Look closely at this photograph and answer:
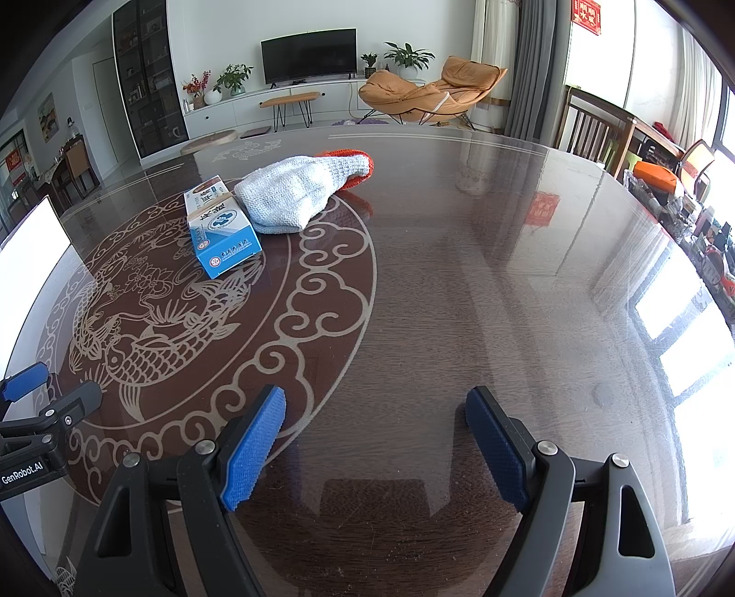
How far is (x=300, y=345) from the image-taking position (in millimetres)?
141

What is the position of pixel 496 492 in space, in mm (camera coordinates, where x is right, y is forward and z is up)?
(53, 94, -75)

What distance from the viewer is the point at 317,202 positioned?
19.7cm

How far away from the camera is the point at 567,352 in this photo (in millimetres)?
135

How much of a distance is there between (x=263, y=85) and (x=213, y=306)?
10.108 ft

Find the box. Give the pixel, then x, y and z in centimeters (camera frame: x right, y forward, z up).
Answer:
(222, 225), at (-10.0, 16.4, 6.0)

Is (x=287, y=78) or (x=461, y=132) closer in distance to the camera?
(x=461, y=132)

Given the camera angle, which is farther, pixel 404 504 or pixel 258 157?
pixel 258 157

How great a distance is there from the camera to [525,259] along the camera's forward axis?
183 millimetres

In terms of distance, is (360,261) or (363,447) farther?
(360,261)

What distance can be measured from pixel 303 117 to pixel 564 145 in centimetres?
229.5

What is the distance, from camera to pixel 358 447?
0.360 feet

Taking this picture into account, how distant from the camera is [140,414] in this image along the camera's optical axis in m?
0.11

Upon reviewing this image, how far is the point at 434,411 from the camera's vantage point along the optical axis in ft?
0.39

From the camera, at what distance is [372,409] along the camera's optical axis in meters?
0.12

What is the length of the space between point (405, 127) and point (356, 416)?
441mm

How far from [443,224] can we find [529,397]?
0.14 m

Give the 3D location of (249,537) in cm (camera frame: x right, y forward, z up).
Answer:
(-5.1, 8.2, -9.3)
